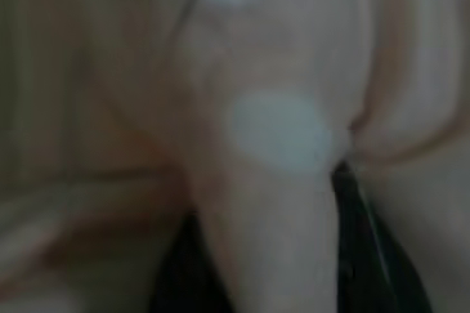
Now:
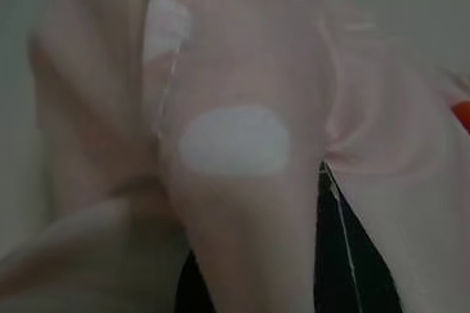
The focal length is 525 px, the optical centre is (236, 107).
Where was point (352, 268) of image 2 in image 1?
on the gripper
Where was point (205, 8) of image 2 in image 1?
moved
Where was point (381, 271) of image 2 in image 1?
on the gripper
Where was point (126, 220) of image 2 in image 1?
moved
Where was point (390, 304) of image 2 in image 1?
on the gripper
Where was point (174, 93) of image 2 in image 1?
moved
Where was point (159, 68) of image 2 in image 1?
moved
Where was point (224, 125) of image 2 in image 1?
moved
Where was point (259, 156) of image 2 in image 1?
moved
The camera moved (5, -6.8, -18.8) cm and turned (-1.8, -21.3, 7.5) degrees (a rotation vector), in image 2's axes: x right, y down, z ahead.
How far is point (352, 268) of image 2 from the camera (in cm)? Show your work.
In image 1: it moves with the camera, so can't triangulate
Depth by eye ≈ 6.8 cm
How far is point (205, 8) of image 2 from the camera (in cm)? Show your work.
In image 1: it moved, so can't triangulate
Depth by eye ≈ 9.1 cm
